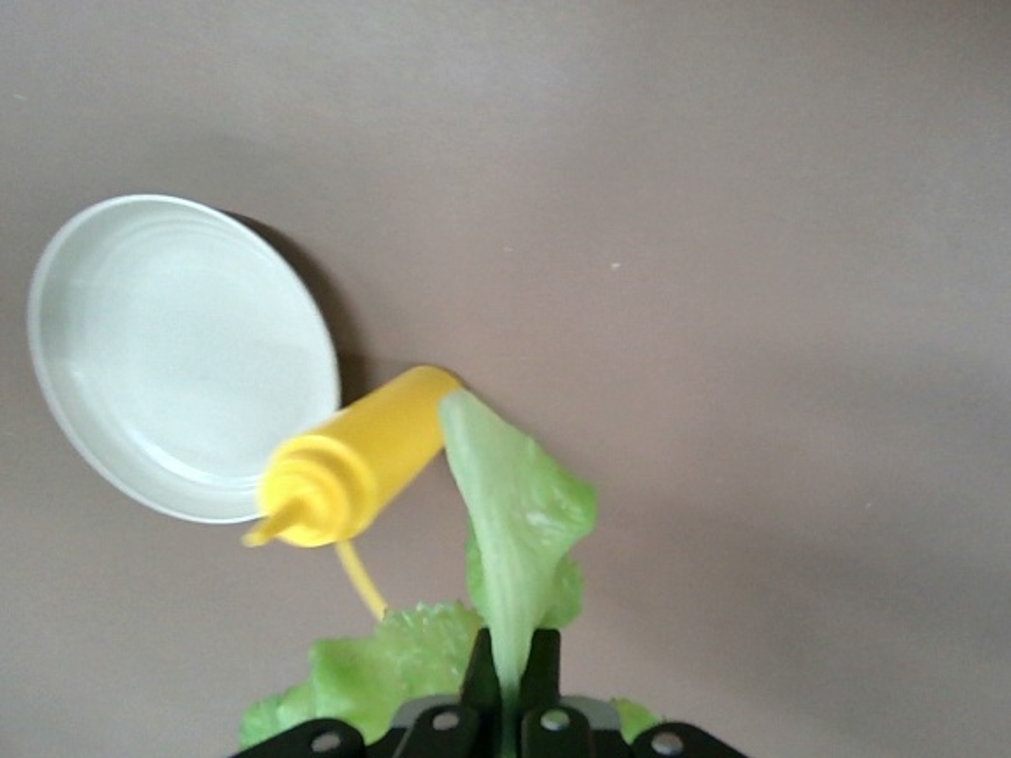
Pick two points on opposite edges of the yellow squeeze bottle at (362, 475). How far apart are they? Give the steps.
Actual size: about 4.3 cm
Opposite edges: (330, 420), (382, 509)
Size in the image = sqrt((382 - 330)^2 + (509 - 420)^2) = 103 px
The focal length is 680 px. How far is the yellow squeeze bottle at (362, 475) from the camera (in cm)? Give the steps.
Distance from the camera = focal length * actual size / size in the image = 680 * 4.3 / 103 = 28.4 cm
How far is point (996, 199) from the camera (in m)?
0.319
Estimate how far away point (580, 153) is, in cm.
34.5
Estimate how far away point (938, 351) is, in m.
0.345
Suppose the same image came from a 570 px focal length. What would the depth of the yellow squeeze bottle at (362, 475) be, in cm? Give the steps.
Distance from the camera = focal length * actual size / size in the image = 570 * 4.3 / 103 = 23.8 cm
